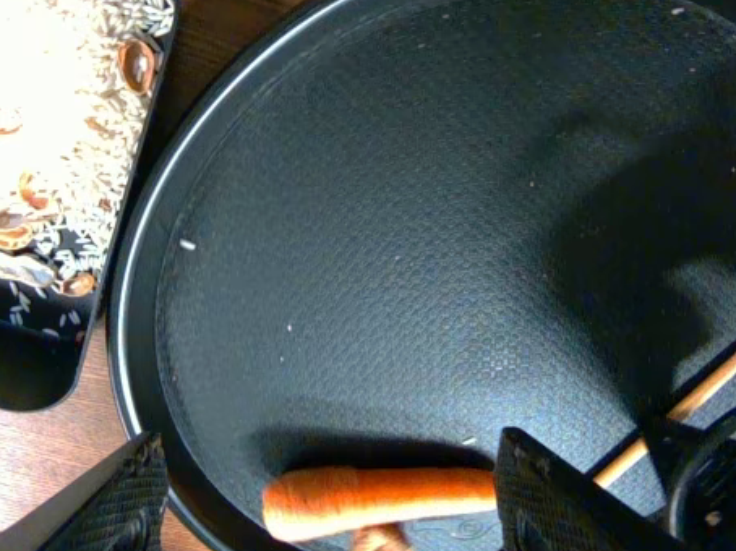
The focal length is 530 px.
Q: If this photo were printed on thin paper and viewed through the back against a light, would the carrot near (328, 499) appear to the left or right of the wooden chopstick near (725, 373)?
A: right
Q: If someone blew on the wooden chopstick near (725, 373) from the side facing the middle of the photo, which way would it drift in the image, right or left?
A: right
